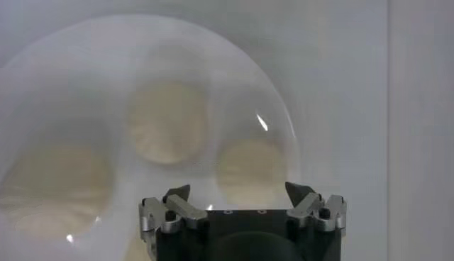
The buns have a depth from the camera of twenty-five centimetres.
The real-world width of one of the buns is close to eight centimetres.
